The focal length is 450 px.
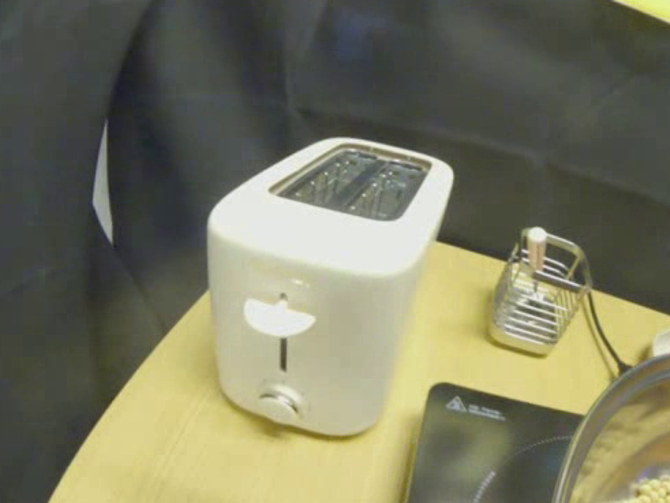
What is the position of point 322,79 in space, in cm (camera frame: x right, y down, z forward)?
(-3.4, -26.2, 55.6)

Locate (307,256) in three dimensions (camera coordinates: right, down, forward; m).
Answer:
(-0.014, 0.002, 0.224)

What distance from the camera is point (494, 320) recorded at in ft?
1.37

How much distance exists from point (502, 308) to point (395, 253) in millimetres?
241

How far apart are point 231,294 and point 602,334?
42.6 centimetres

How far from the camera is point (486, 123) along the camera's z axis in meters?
0.52

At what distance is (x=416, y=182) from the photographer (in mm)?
334

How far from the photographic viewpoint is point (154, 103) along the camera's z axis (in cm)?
60.8

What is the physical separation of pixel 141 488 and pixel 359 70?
0.55 meters

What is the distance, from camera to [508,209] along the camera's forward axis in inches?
22.29

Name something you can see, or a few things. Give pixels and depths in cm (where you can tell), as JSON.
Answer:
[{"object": "wire basket", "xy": [539, 297]}, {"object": "white toaster", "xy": [325, 283], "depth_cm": 22.6}, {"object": "black induction cooktop", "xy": [482, 454], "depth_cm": 23.3}]

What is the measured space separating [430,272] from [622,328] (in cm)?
26.8

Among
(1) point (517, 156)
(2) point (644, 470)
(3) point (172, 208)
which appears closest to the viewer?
(2) point (644, 470)

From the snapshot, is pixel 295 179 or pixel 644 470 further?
pixel 295 179

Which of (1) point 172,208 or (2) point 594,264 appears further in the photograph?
(1) point 172,208

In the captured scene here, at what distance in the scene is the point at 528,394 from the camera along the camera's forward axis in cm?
35.1

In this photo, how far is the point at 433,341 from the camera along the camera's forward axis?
41.0cm

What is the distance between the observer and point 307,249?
225 mm
